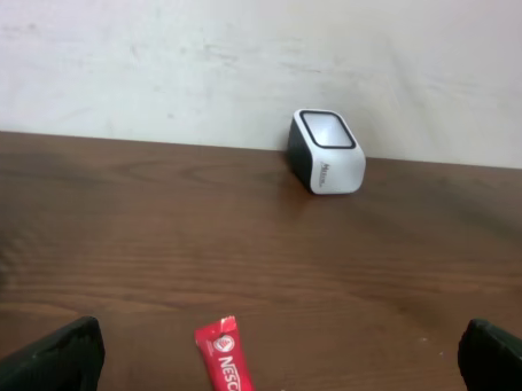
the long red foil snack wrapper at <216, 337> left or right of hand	left
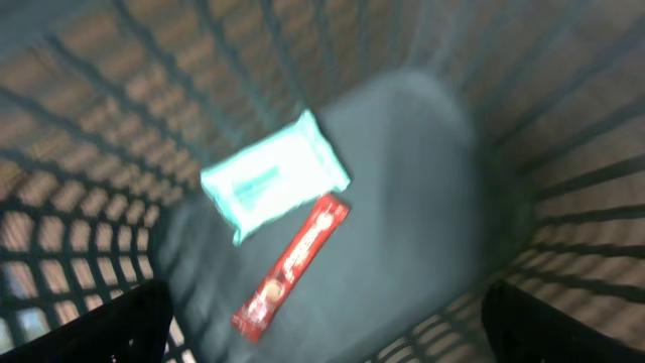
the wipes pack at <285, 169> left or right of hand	left
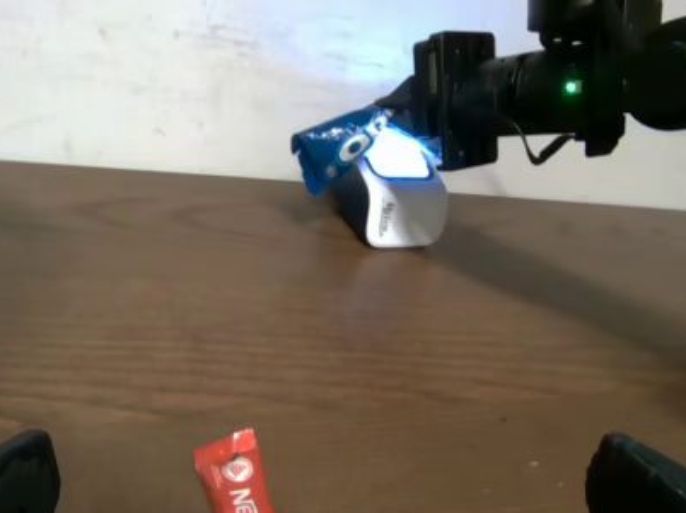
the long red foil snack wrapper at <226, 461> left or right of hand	left
